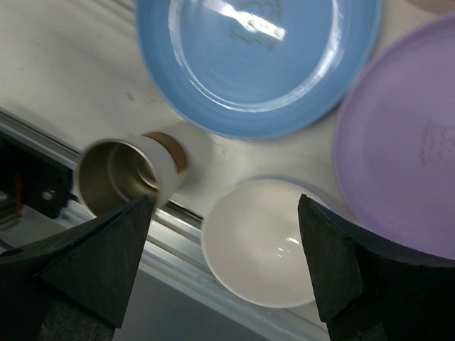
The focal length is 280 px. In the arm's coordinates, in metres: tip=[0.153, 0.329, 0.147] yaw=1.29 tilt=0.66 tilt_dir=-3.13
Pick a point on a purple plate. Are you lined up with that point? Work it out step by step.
Purple plate: pixel (394, 156)
Where the gripper would land if lowered vertically: (259, 155)
Gap right in the picture ≈ 0.123 m
Gap up in the picture ≈ 0.004 m
Picture right, in the arm's axes = (cos(yaw), sin(yaw)) = (cos(1.29), sin(1.29)) = (0.277, 0.961)
Picture up, in the arm's axes = (-sin(yaw), cos(yaw)) = (-0.961, 0.277)
Move = gap right × picture right + gap up × picture up = 0.123 × (0.277, 0.961) + 0.004 × (-0.961, 0.277) = (0.030, 0.119) m
New position = tip + move = (0.153, 0.329) + (0.030, 0.119) = (0.183, 0.448) m
Length of the move = √(0.030² + 0.119²) = 0.123 m
Lined up (within 0.02 m)? 0.123 ≥ 0.02, so no
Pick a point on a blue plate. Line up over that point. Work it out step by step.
Blue plate: pixel (250, 69)
Where the gripper would land if lowered vertically: (259, 155)
Gap right in the picture ≈ -0.009 m
Gap up in the picture ≈ 0.082 m
Picture right, in the arm's axes = (cos(yaw), sin(yaw)) = (cos(1.29), sin(1.29)) = (0.277, 0.961)
Picture up, in the arm's axes = (-sin(yaw), cos(yaw)) = (-0.961, 0.277)
Move = gap right × picture right + gap up × picture up = -0.009 × (0.277, 0.961) + 0.082 × (-0.961, 0.277) = (-0.081, 0.014) m
New position = tip + move = (0.153, 0.329) + (-0.081, 0.014) = (0.072, 0.343) m
Length of the move = √((-0.081)² + 0.014²) = 0.082 m
Lined up to begin with (within 0.02 m)? 0.082 ≥ 0.02, so no
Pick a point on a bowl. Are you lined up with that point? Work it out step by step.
Bowl: pixel (252, 241)
Where the gripper would land if lowered vertically: (259, 155)
Gap right in the picture ≈ -0.006 m
Gap up in the picture ≈ -0.092 m
Picture right, in the arm's axes = (cos(yaw), sin(yaw)) = (cos(1.29), sin(1.29)) = (0.277, 0.961)
Picture up, in the arm's axes = (-sin(yaw), cos(yaw)) = (-0.961, 0.277)
Move = gap right × picture right + gap up × picture up = -0.006 × (0.277, 0.961) + (-0.092) × (-0.961, 0.277) = (0.087, -0.031) m
New position = tip + move = (0.153, 0.329) + (0.087, -0.031) = (0.240, 0.298) m
Length of the move = √(0.087² + (-0.031)²) = 0.092 m
Lined up (within 0.02 m)? 0.092 ≥ 0.02, so no
